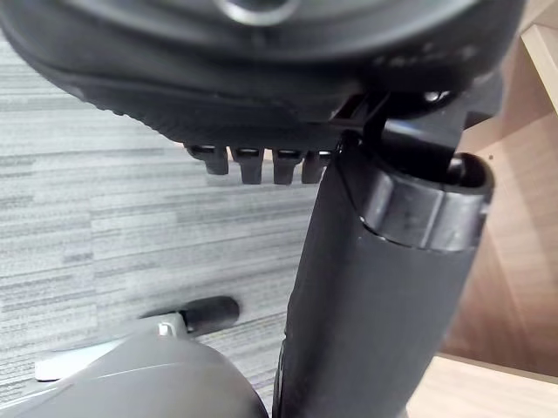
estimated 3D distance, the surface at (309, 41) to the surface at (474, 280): 839 mm
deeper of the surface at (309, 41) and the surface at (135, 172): the surface at (135, 172)
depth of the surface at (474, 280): 693 mm
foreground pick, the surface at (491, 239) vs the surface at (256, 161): the surface at (256, 161)
